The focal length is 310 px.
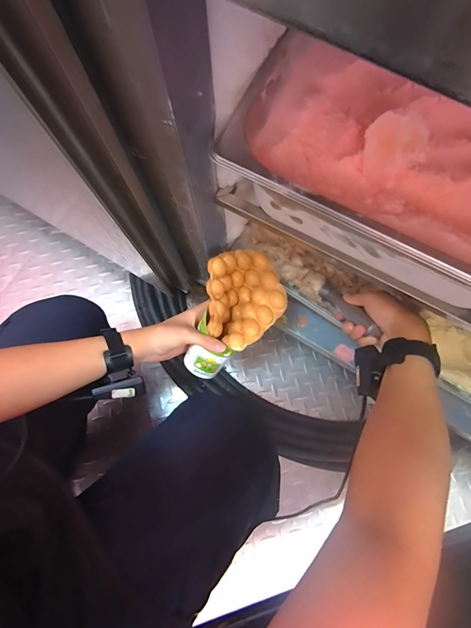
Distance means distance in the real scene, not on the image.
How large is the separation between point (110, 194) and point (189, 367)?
0.280 metres

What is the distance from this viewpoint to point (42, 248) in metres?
0.852

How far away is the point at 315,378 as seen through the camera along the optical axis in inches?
29.76

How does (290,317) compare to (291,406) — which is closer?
(290,317)

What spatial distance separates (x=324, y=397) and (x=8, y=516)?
0.621 m

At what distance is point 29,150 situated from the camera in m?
1.081

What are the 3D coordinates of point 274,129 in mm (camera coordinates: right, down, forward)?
(38, -177, 294)

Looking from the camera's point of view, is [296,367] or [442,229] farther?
[296,367]

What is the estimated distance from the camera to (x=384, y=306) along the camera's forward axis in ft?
1.334

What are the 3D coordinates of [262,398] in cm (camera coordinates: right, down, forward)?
(6.6, 20.6, 74.9)

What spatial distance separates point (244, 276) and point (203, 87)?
0.273 metres

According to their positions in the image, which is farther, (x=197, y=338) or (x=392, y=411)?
(x=197, y=338)

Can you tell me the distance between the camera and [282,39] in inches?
10.55

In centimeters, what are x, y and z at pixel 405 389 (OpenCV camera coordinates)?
(17.2, 7.6, 31.0)

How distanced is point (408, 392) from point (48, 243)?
36.62 inches

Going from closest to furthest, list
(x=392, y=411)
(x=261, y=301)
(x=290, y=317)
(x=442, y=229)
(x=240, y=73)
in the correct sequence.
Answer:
(x=240, y=73) < (x=442, y=229) < (x=392, y=411) < (x=261, y=301) < (x=290, y=317)

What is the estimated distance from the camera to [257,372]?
2.499 feet

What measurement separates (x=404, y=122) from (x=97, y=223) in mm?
959

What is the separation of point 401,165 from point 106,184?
367 millimetres

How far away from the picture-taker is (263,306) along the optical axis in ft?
1.460

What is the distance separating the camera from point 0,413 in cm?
34.2

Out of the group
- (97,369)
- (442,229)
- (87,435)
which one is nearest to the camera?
(442,229)

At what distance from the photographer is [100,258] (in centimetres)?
82.9
